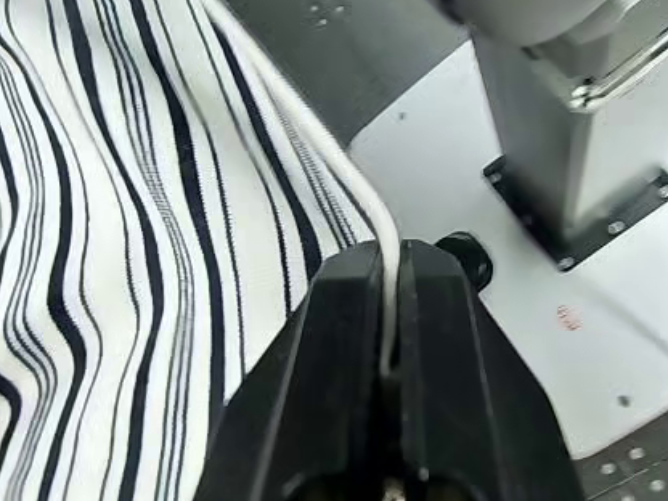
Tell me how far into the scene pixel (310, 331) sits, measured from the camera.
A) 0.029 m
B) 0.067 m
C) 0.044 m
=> B)
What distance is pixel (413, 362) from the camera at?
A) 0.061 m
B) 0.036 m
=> A)
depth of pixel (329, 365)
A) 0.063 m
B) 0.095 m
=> A)
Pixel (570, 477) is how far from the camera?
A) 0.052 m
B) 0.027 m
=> A)
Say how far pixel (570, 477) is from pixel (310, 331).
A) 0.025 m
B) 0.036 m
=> B)
